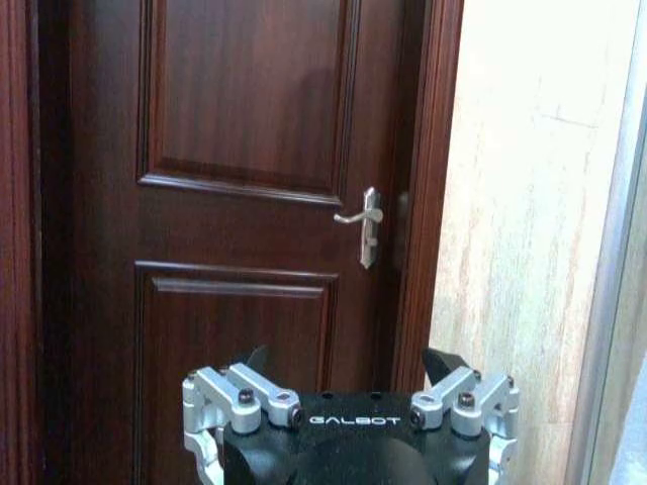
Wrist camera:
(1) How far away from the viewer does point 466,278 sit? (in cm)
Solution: 80.7 centimetres
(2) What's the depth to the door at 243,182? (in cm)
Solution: 74.8 centimetres
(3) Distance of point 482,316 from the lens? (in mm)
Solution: 829 millimetres
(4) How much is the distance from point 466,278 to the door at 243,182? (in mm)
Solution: 559 millimetres
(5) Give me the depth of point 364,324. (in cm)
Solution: 85.6 centimetres
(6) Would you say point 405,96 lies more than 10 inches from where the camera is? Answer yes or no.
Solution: Yes
